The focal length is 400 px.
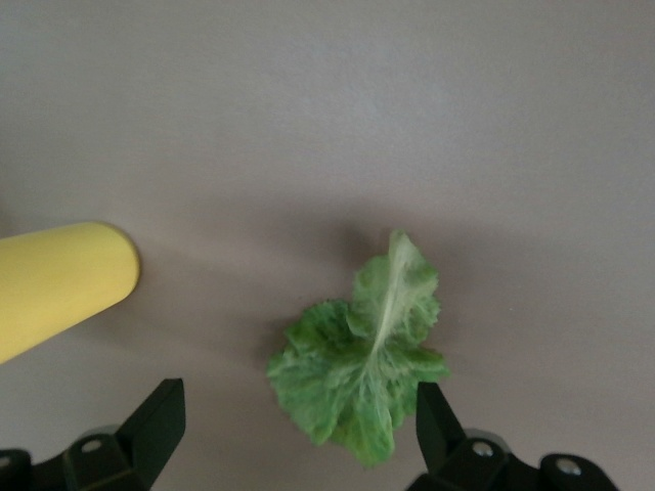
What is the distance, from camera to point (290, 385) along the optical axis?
294 millimetres

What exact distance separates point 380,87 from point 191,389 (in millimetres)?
260

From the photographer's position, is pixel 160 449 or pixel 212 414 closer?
pixel 160 449

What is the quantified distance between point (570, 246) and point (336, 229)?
0.508ft

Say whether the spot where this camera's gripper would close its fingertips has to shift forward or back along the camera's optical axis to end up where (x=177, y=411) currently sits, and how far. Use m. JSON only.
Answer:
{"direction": "back", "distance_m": 0.019}

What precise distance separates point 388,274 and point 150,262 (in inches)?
6.77

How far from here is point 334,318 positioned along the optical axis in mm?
284

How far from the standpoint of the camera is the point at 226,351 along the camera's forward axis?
298 millimetres

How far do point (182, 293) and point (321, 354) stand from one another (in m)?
0.11

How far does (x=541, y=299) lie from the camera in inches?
10.53

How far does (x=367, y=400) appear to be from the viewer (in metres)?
0.28

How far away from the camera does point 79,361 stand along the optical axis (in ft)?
1.02

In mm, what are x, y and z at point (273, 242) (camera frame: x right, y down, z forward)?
(-39, -3, 277)

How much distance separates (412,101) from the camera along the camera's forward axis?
9.84 inches

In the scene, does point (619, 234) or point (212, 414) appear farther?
point (212, 414)

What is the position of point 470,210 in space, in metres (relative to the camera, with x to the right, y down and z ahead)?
(0.092, -0.024, 0.260)

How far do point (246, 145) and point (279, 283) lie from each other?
9.8 cm

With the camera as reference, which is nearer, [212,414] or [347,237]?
[347,237]

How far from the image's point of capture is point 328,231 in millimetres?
272

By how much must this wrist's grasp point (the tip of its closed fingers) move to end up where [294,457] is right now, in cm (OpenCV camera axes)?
(-1.7, 10.7, 14.8)

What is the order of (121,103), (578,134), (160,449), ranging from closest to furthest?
(160,449) < (578,134) < (121,103)

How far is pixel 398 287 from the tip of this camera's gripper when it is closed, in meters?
0.12

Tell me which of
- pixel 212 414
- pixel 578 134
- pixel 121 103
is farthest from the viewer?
pixel 212 414

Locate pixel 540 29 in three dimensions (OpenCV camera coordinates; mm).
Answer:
(126, -131, 235)

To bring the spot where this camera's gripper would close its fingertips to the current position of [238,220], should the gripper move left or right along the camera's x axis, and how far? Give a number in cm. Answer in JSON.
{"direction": "left", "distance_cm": 5.3}

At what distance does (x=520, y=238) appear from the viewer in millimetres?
261

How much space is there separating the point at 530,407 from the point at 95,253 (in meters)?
0.32
